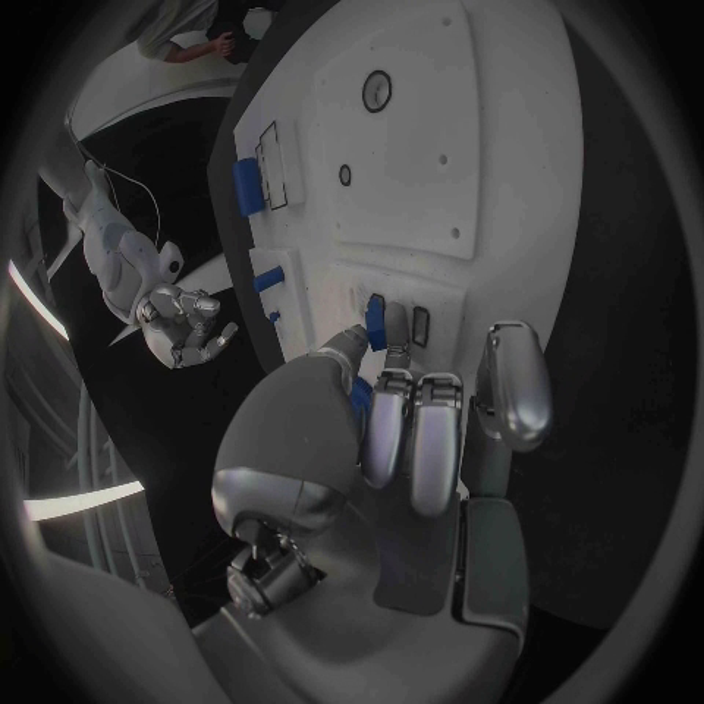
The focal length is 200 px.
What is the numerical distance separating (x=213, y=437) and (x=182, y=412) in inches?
10.08

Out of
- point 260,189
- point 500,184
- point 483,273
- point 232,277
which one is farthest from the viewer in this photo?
point 232,277

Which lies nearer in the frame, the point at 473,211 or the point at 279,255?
the point at 473,211

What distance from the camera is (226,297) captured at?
4.070 feet

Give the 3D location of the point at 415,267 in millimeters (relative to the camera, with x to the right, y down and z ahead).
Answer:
(40, -46, 124)

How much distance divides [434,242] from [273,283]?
7.64 inches

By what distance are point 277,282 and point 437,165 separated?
206 millimetres

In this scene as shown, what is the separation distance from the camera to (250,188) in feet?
0.654

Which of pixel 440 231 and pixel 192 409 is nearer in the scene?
pixel 440 231

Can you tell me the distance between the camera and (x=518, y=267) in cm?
7.8

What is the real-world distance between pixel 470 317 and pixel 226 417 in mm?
1531

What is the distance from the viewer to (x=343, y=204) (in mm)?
132

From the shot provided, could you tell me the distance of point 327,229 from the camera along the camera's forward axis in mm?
167

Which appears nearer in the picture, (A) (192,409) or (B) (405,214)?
(B) (405,214)

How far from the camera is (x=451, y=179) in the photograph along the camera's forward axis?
0.256ft

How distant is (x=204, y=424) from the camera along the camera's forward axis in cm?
108.6

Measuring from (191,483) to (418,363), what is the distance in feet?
4.784

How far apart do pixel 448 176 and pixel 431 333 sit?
0.077 meters

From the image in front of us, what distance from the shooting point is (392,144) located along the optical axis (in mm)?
89

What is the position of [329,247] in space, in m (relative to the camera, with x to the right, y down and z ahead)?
(-0.024, -0.080, 0.175)

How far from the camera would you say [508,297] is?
0.088m

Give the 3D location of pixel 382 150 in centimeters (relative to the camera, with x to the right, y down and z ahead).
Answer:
(1.6, -9.7, 9.4)

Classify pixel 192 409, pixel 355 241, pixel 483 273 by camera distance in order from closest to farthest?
pixel 483 273 → pixel 355 241 → pixel 192 409
